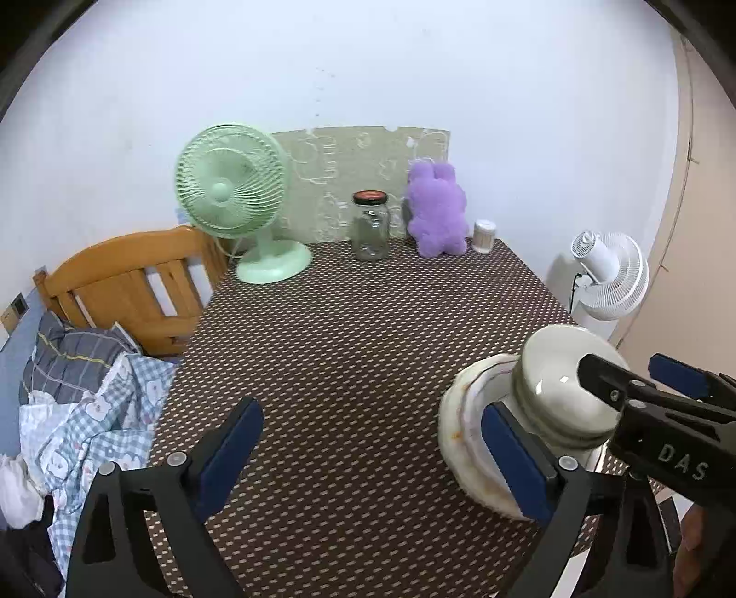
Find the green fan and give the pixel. (x=230, y=193)
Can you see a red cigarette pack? No.
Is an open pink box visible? No.
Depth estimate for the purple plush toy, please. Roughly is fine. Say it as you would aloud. Fifty-six centimetres.
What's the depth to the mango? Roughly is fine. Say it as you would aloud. Not in frame.
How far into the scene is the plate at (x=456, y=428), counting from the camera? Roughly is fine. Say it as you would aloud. Twenty-six centimetres.
